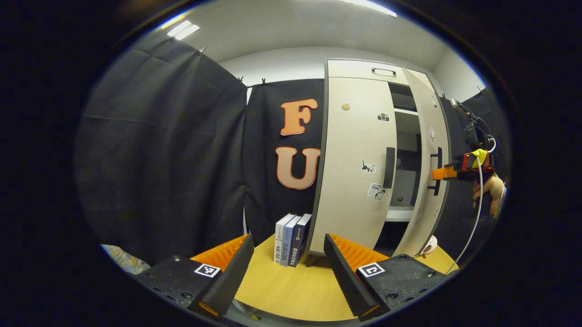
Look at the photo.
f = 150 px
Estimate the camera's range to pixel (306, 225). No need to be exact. 523 mm
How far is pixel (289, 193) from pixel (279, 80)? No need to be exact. 1036 mm
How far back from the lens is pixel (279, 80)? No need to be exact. 1020 mm
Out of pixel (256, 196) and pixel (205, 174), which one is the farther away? pixel (256, 196)
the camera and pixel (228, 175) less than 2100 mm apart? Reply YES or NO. YES
